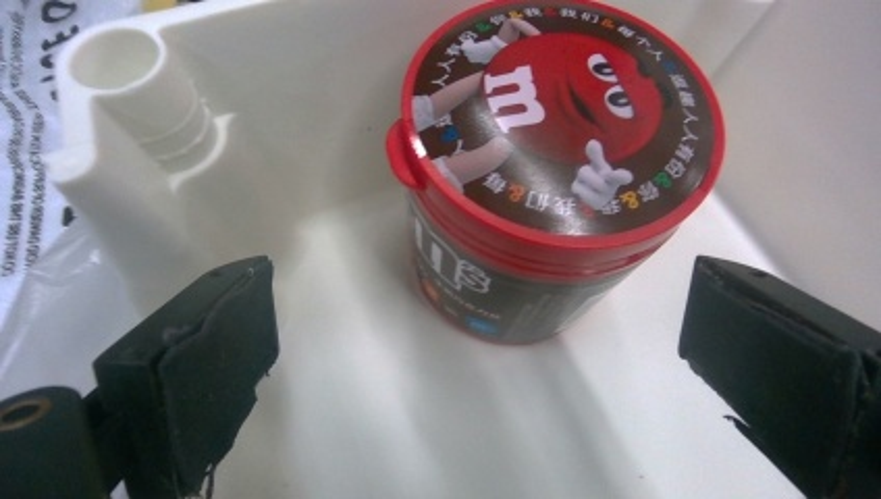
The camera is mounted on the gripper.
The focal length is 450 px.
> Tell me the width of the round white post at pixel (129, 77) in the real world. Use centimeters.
1.6 cm
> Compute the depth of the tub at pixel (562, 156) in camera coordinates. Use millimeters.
81 mm
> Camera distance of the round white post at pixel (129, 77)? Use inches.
3.3 in
